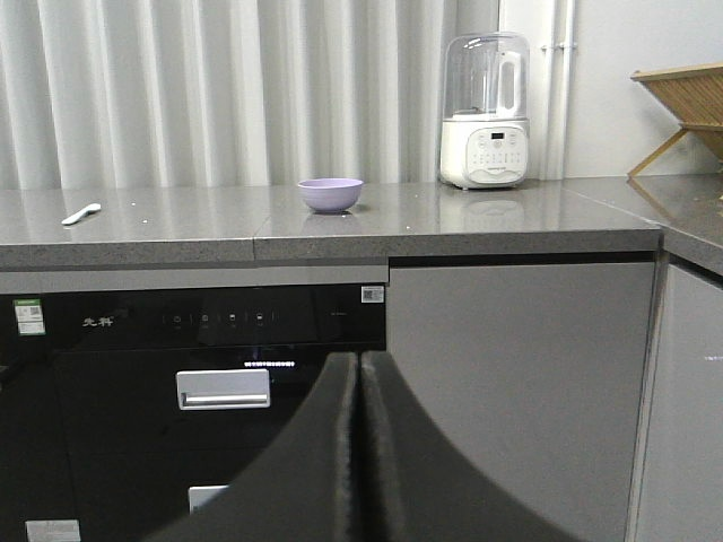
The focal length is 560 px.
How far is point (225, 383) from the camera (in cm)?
99.8
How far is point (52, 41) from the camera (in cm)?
144.1
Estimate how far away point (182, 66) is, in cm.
149.3
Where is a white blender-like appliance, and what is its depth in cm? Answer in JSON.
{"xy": [486, 124], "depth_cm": 129.8}
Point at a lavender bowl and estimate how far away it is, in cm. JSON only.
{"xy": [324, 194], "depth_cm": 107.2}
